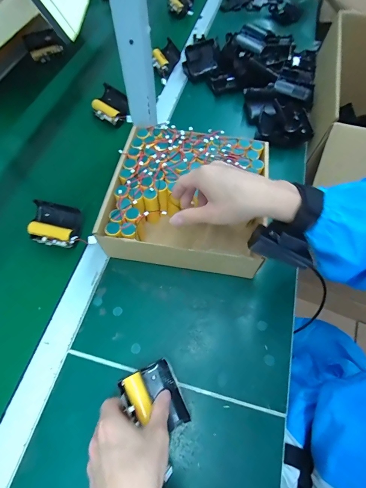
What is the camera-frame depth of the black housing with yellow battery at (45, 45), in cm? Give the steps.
Edges: (29, 33), (46, 61)
Real size across the line of sight ≈ 8.6 cm
Apparent size = sqrt((46 - 29)^2 + (61 - 33)^2) = 33 px
Focal length ≈ 270 px
Distance from the camera = focal length * real size / apparent size = 270 * 8.6 / 33 = 70.4 cm
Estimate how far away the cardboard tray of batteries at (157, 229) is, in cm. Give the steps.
Edges: (93, 234), (263, 259)
Real size across the line of sight ≈ 28.3 cm
Apparent size = sqrt((263 - 93)^2 + (259 - 234)^2) = 172 px
Distance from the camera = focal length * real size / apparent size = 270 * 28.3 / 172 = 44.4 cm
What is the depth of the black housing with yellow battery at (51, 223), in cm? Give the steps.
Edges: (27, 226), (79, 237)
Real size across the line of sight ≈ 8.8 cm
Apparent size = sqrt((79 - 27)^2 + (237 - 226)^2) = 53 px
Distance from the camera = focal length * real size / apparent size = 270 * 8.8 / 53 = 44.8 cm
